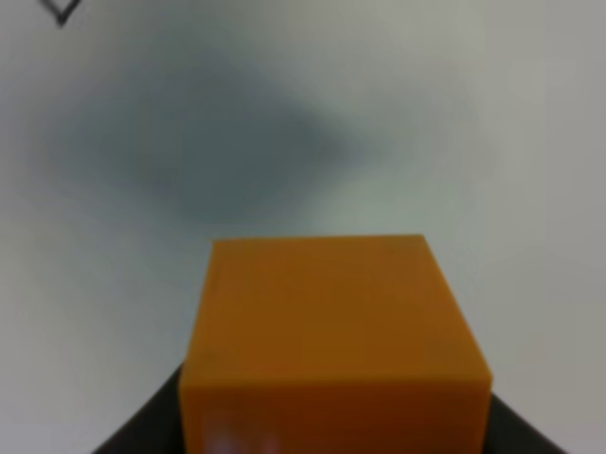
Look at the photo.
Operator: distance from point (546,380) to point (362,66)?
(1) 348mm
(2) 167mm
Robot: 2
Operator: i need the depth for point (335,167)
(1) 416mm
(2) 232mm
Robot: 2
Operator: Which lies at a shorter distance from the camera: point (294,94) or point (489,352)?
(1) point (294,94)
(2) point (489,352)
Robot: 1
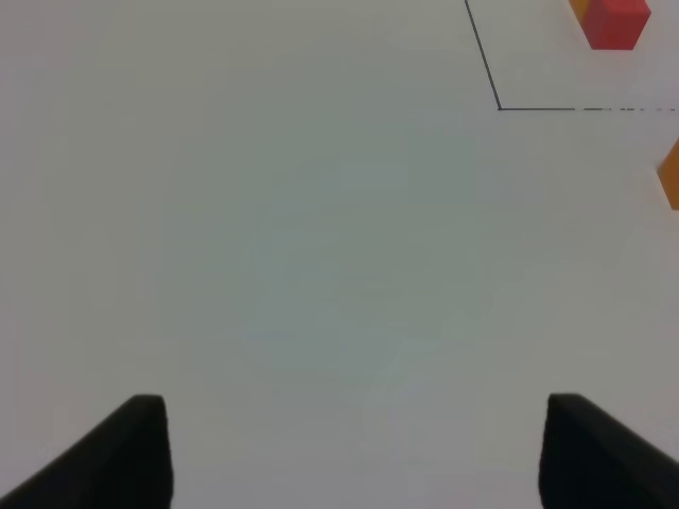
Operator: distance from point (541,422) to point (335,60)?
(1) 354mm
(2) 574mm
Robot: 1
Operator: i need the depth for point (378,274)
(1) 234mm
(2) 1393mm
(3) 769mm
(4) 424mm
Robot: 4
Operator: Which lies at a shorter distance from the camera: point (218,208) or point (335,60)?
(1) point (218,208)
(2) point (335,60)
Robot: 1
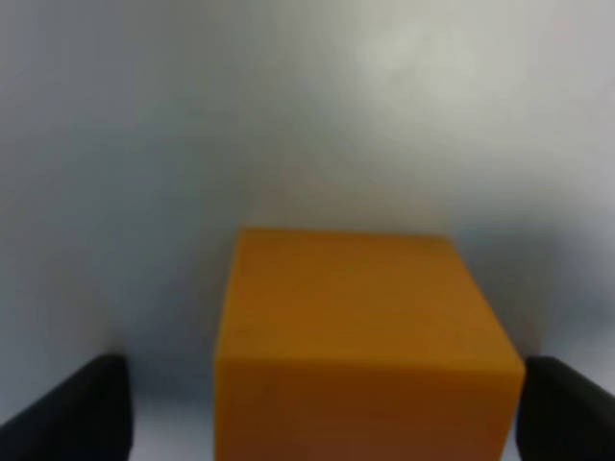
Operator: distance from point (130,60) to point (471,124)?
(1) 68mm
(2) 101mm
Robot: 1
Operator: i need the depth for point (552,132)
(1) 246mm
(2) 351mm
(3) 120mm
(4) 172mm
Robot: 3
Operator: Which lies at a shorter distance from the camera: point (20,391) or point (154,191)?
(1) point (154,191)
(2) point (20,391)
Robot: 1
